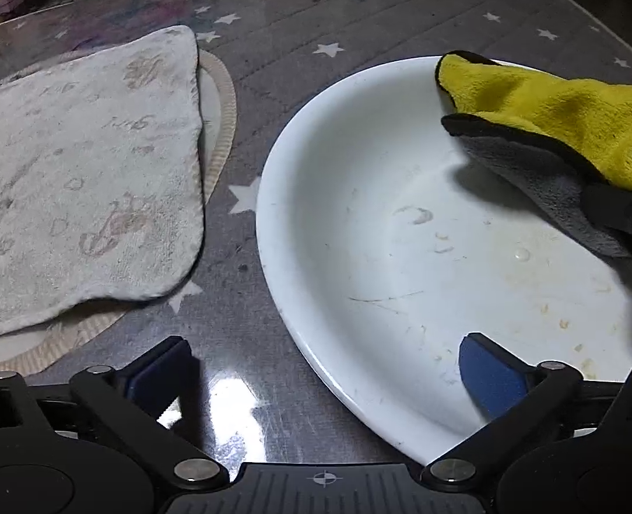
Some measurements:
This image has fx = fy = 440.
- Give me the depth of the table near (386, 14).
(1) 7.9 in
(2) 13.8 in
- 2
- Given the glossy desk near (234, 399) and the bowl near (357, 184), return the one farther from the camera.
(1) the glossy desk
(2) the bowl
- 2
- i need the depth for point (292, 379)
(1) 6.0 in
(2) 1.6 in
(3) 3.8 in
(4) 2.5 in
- 1
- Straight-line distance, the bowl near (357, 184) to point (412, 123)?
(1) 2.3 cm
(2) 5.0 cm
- 2
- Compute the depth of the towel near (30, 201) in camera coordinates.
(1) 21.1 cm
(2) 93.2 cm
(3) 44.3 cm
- 1
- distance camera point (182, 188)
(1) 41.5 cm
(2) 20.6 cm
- 2
